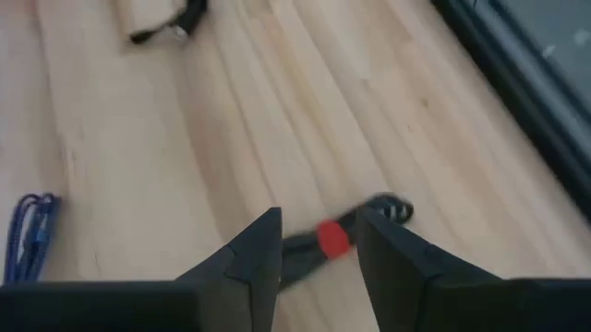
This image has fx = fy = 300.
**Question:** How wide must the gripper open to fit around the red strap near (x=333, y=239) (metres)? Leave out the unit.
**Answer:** 0.020

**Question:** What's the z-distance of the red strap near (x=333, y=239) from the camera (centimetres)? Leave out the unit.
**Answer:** 20.9

